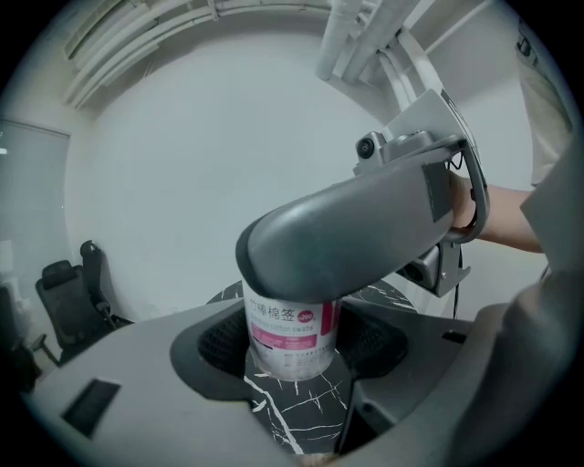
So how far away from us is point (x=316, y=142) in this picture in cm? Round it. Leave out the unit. 79
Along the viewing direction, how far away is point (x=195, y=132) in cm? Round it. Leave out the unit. 70
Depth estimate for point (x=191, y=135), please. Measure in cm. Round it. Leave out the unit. 70
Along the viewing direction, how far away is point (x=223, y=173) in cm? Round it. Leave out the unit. 76
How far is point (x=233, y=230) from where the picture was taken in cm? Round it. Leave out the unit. 82
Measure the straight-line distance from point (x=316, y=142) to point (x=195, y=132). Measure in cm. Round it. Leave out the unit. 81
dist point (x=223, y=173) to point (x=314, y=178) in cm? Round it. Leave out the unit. 57
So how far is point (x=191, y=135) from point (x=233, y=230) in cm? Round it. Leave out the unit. 73
